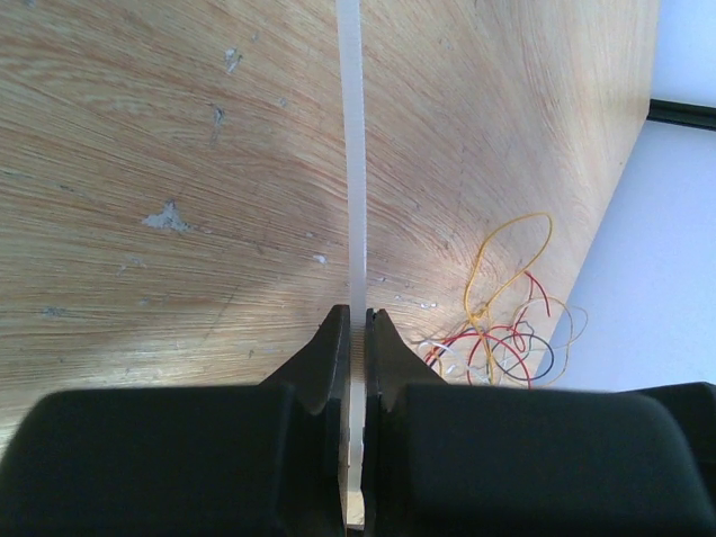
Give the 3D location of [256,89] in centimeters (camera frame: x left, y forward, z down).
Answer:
(2.7, 11.8, -4.8)

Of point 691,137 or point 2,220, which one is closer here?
point 2,220

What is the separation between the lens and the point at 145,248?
10.9 cm

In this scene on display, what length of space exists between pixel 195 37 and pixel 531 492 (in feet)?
0.36

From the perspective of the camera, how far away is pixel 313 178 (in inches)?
5.86

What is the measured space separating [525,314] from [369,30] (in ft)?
1.48

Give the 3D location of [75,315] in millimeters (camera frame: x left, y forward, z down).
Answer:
(65, 101, 11)

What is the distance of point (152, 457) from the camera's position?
0.03m

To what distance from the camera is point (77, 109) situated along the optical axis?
8.7 cm

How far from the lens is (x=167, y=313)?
121mm

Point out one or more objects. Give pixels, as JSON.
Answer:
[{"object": "white zip tie", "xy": [352, 167]}]

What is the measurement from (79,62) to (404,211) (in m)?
0.14

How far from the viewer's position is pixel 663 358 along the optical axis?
771 millimetres

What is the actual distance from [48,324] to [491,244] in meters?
0.29

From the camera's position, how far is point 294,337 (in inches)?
6.80

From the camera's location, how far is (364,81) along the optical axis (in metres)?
0.15

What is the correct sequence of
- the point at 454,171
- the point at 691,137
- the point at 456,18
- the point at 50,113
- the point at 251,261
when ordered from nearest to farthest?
the point at 50,113, the point at 251,261, the point at 456,18, the point at 454,171, the point at 691,137

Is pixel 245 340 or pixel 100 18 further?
pixel 245 340
